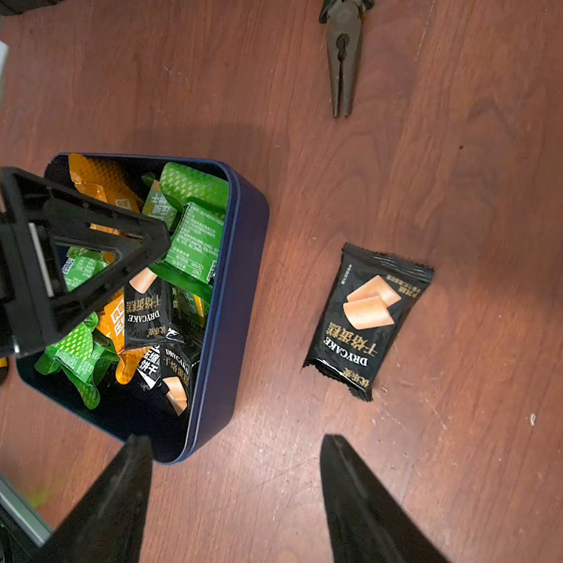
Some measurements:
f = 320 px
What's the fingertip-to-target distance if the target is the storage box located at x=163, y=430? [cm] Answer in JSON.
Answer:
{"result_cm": 16.4}
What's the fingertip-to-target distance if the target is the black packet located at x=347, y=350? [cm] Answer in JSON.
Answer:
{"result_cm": 12.1}
